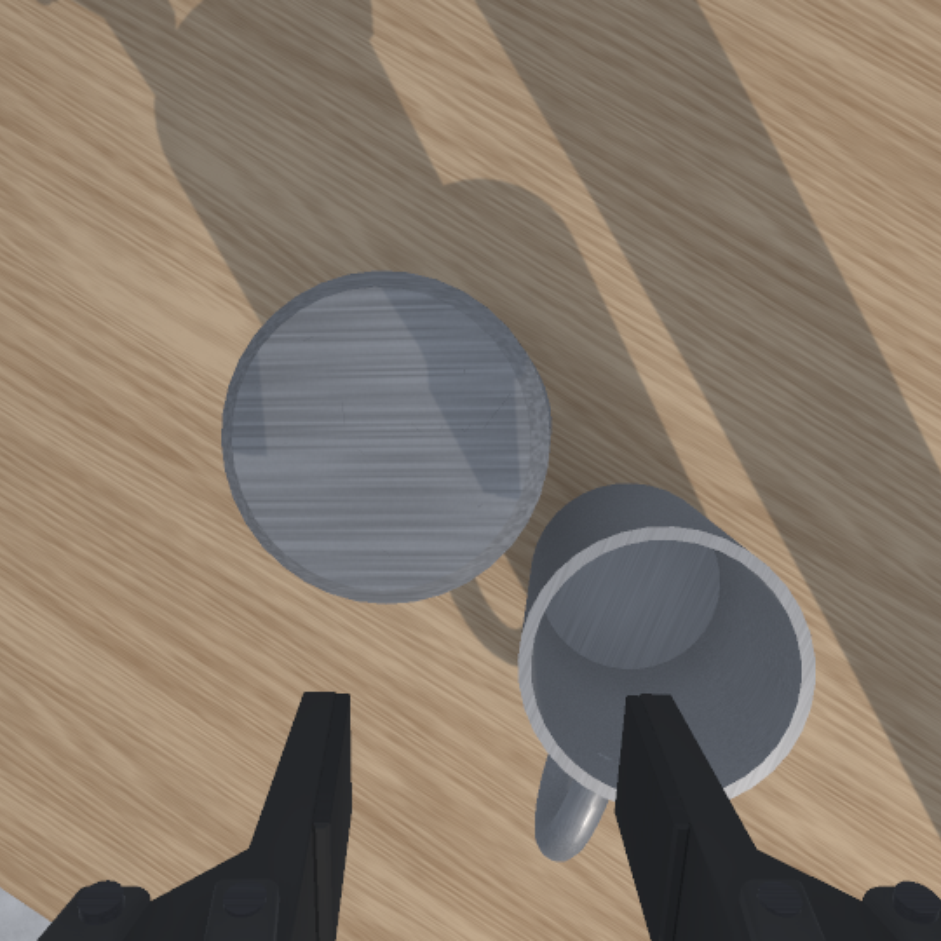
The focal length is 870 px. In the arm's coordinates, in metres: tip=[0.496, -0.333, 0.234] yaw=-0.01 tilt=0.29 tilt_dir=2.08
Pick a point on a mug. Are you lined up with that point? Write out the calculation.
Mug: pixel (652, 645)
Going straight down, the gripper lands at: (523, 563)
Error right in the image ≈ 0.043 m
Error up in the image ≈ -0.026 m
Image right, in the arm's axes = (cos(yaw), sin(yaw)) = (cos(-0.01), sin(-0.01)) = (1.000, -0.010)
Image up, in the arm's axes = (-sin(yaw), cos(yaw)) = (0.010, 1.000)
Move = error right * image right + error up * image up = 0.043 * (1.000, -0.010) + (-0.026) * (0.010, 1.000) = (0.043, -0.026) m
New position = tip + move = (0.496, -0.333) + (0.043, -0.026) = (0.539, -0.359) m
Distance to move = sqrt(0.043^2 + (-0.026)^2) = 0.050 m
Lined up (within 0.02 m)? 0.050 >= 0.02, so no
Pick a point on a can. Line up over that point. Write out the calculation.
Can: pixel (385, 436)
Going straight down, the gripper lands at: (523, 563)
Error right in the image ≈ -0.027 m
Error up in the image ≈ 0.048 m
Image right, in the arm's axes = (cos(yaw), sin(yaw)) = (cos(-0.01), sin(-0.01)) = (1.000, -0.010)
Image up, in the arm's axes = (-sin(yaw), cos(yaw)) = (0.010, 1.000)
Move = error right * image right + error up * image up = -0.027 * (1.000, -0.010) + 0.048 * (0.010, 1.000) = (-0.027, 0.048) m
New position = tip + move = (0.496, -0.333) + (-0.027, 0.048) = (0.469, -0.285) m
Distance to move = sqrt((-0.027)^2 + 0.048^2) = 0.055 m
Lined up already (within 0.02 m)? 0.055 >= 0.02, so no
